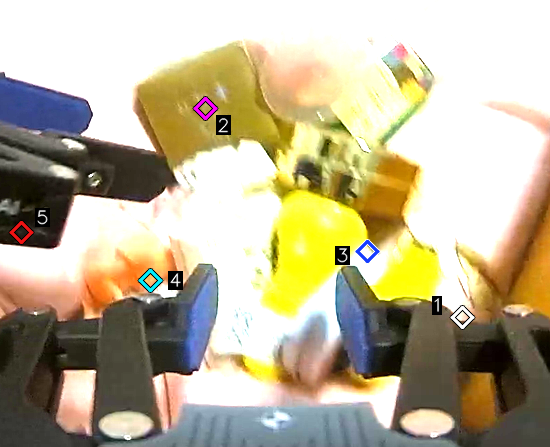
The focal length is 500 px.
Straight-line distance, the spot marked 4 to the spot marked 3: 106mm.
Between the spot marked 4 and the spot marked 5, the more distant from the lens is the spot marked 4.
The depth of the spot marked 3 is 221mm.
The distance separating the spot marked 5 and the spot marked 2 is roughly 153mm.
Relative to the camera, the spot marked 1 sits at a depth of 234mm.
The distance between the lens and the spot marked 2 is 248mm.
